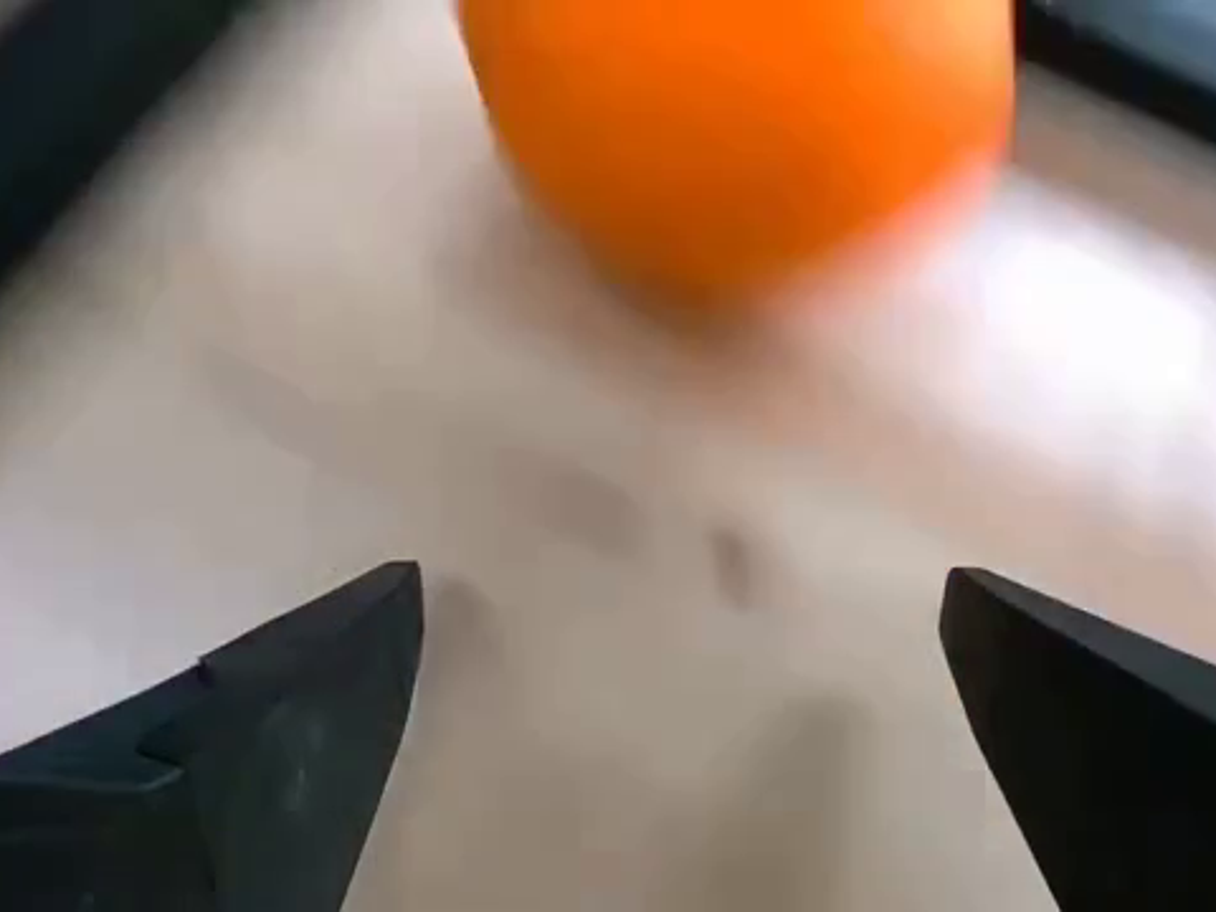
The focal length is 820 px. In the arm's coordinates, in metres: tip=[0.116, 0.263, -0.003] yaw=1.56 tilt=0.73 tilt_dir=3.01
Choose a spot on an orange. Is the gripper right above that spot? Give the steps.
Orange: pixel (690, 127)
Where the gripper would land: (689, 619)
Gap right in the image ≈ -0.006 m
Gap up in the image ≈ 0.049 m
Image right, in the arm's axes = (cos(yaw), sin(yaw)) = (cos(1.56), sin(1.56)) = (0.011, 1.000)
Image up, in the arm's axes = (-sin(yaw), cos(yaw)) = (-1.000, 0.011)
Move = gap right × image right + gap up × image up = -0.006 × (0.011, 1.000) + 0.049 × (-1.000, 0.011) = (-0.049, -0.005) m
Goal = tip + move = (0.116, 0.263) + (-0.049, -0.005) = (0.067, 0.258) m
Length of the move = √((-0.049)² + (-0.005)²) = 0.049 m
Lined up (within 0.02 m)? 0.049 ≥ 0.02, so no
